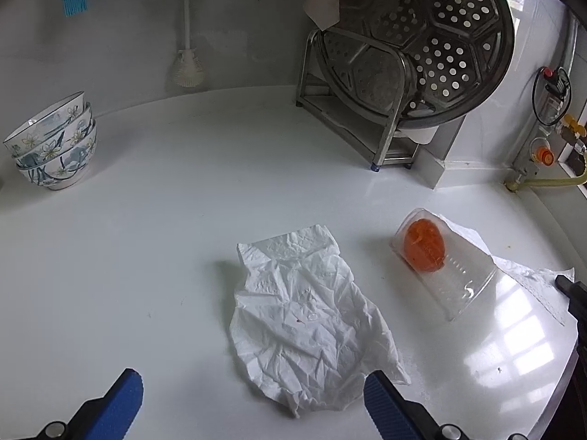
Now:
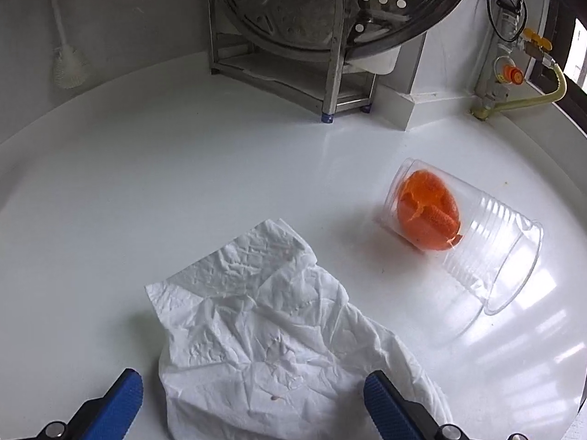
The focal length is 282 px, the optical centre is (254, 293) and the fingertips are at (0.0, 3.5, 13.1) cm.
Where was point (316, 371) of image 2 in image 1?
[326, 316]
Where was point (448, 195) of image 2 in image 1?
[440, 236]
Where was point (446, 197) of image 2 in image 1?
[438, 237]
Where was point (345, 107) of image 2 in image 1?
[391, 162]
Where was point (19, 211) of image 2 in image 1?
[126, 168]
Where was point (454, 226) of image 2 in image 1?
[439, 258]
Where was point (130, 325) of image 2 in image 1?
[216, 267]
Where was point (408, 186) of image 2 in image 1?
[415, 225]
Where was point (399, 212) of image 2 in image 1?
[405, 241]
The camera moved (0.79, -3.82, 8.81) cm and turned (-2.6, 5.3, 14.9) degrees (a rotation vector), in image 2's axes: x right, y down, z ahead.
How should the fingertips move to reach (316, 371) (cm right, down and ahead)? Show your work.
Match in image 1: (326, 316)
Lens distortion: small
Without the rotation = (326, 316) rotated by (2.6, -5.3, -14.9) degrees = (301, 287)
Parallax in y = 287 - 371 = -84 px
Pixels from centre = 287 - 293 = -6 px
Depth = (focal length × move down - pixels from centre × move ahead) / parallax = (282 × (-3.82) - (-6) × 8.81) / (-84) = (-1077.24 - (-52.86)) / (-84) = -1024.38 / (-84) = 12.2 cm
Right of the camera = (x - centre x) × depth / focal length = (316 - 254) × 12.2 / 282 = 2.7 cm
Down from the camera = (y - centre y) × depth / focal length = (371 - 293) × 12.2 / 282 = 3.4 cm
Offset = (right, down, depth) - fingertips = (2.7, 3.4, 12.2) - (0.0, 3.5, 13.1) = (2.7, -0.1, -0.9) cm
Between the fingers? maybe
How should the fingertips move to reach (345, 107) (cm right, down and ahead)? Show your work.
Match in image 1: (391, 162)
Lens distortion: too large to triangulate
Depth by eye ≈ 23.1 cm
Right of the camera ≈ 9.3 cm
Down from the camera ≈ -19.0 cm
Offset = (right, down, depth) - fingertips = (9.3, -19.0, 23.1) - (0.0, 3.5, 13.1) = (9.3, -22.5, 10.0) cm
Between the fingers? no
